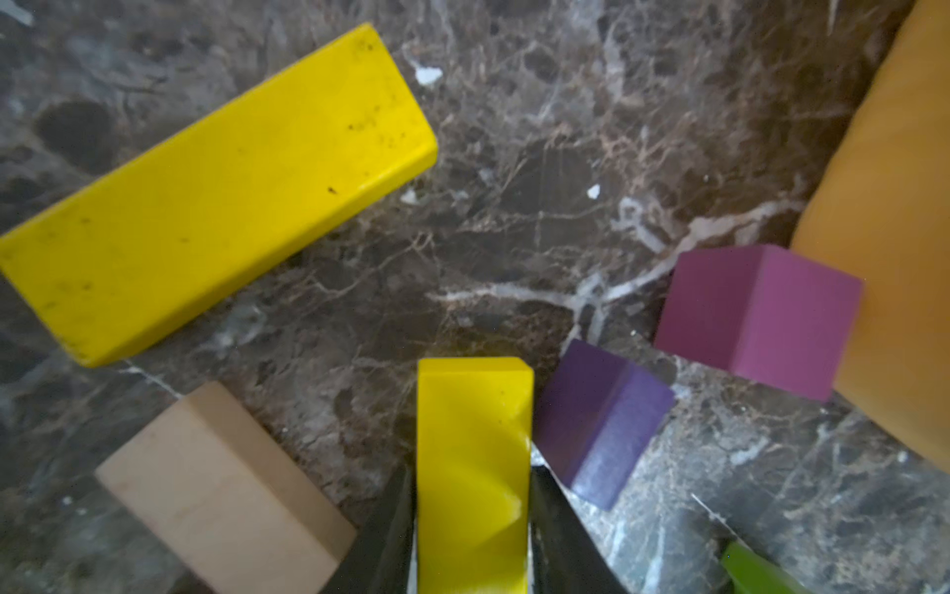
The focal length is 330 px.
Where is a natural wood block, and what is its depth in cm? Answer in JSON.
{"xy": [220, 493], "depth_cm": 7.7}
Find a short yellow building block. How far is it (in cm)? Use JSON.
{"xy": [472, 432], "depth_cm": 8.4}
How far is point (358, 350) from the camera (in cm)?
9.3
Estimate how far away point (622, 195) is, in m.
0.102
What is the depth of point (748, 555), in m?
0.111
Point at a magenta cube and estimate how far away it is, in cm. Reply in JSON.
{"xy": [755, 319], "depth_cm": 7.8}
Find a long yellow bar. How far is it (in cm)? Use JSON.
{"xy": [220, 196], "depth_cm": 7.2}
